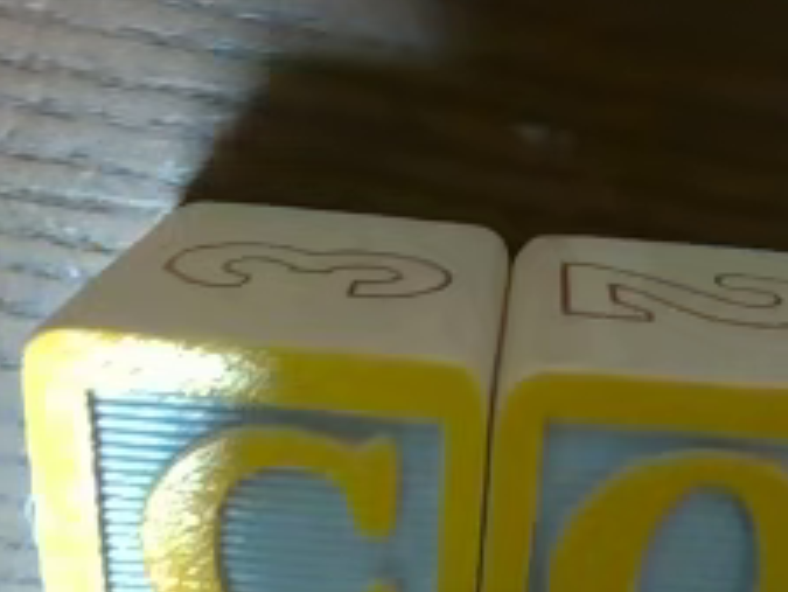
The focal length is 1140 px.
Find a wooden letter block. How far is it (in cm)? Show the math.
Position in the image: (257, 373)
Opposite edges: (28, 446), (482, 484)
Apparent size = sqrt((482 - 28)^2 + (484 - 446)^2) = 456 px
Physical size: about 2.9 cm
Distance from the camera = focal length * physical size / apparent size = 1140 * 2.9 / 456 = 7.2 cm
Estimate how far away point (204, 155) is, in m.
0.095
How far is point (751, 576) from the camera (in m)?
0.073
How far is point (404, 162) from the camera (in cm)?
9.5
